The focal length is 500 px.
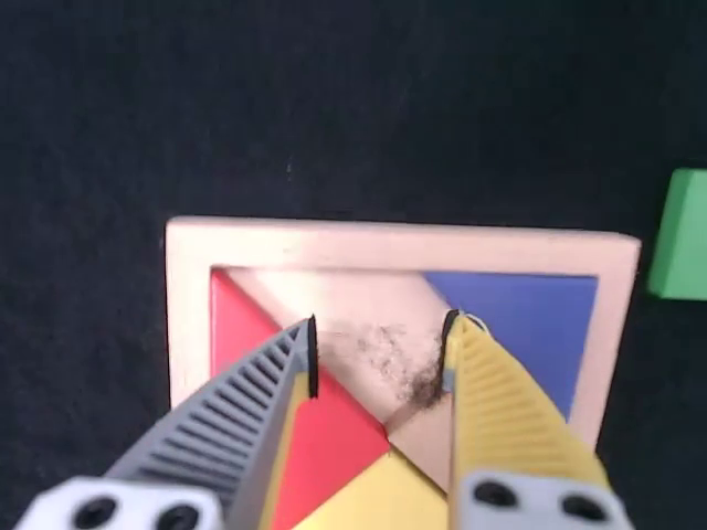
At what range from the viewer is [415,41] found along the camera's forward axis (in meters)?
0.123

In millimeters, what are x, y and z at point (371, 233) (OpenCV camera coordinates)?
(8, -7, 131)

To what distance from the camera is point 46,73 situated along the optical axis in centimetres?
11.7

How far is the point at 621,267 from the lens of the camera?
13.6cm

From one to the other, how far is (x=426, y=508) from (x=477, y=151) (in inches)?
4.03

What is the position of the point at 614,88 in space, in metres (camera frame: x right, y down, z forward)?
(0.071, -0.044, 0.131)

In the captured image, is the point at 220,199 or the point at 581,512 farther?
the point at 220,199

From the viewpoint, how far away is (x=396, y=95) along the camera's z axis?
0.126 m

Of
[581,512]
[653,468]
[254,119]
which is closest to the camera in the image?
[581,512]

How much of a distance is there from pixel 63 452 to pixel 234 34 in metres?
0.121

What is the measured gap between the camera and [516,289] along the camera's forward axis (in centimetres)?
13.5

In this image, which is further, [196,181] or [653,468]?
[653,468]

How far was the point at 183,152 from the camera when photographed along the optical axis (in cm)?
12.4

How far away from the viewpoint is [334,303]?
136 millimetres

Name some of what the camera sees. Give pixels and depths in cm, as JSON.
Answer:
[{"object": "red triangle", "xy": [238, 320], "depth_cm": 13.1}]

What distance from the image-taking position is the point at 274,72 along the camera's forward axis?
4.80 inches

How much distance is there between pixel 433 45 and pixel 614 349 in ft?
0.318

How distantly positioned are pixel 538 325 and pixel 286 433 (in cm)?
7.5
